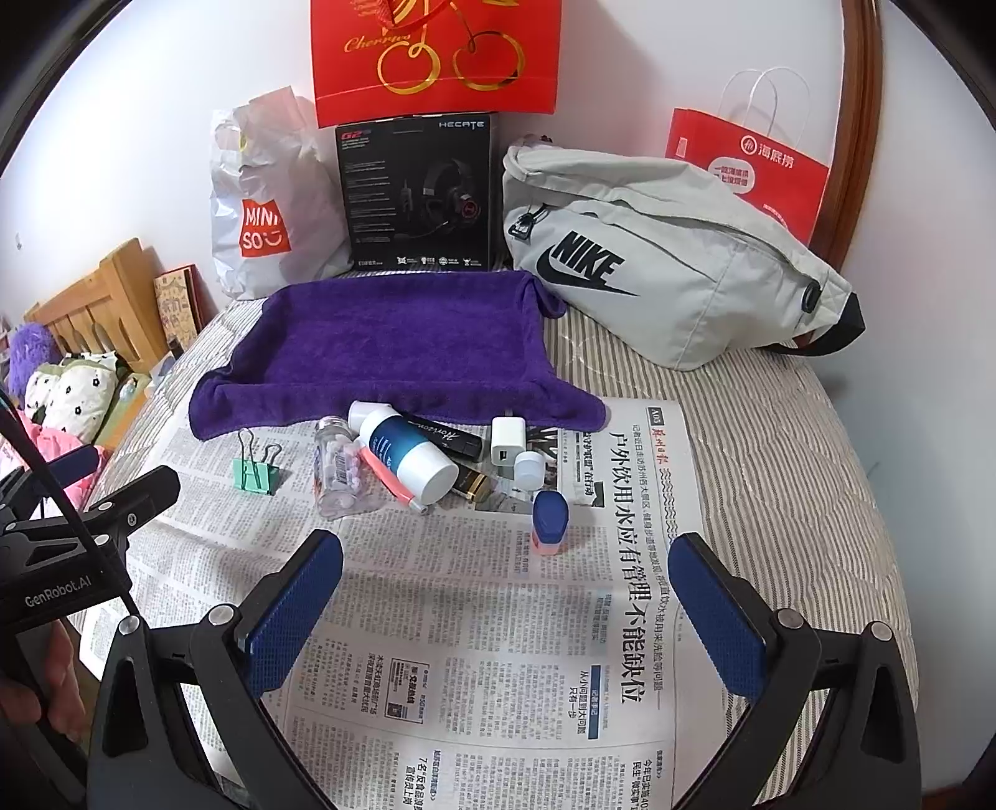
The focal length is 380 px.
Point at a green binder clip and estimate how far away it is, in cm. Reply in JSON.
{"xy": [250, 476], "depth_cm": 26.7}
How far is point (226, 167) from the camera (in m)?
0.294
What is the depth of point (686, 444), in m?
0.301
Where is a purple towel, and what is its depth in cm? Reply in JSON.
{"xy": [451, 347], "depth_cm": 39.1}
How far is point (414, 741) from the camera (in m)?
0.159
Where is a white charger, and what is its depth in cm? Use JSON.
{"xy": [506, 428], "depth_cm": 29.1}
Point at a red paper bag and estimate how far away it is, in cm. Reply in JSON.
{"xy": [776, 178], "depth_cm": 33.5}
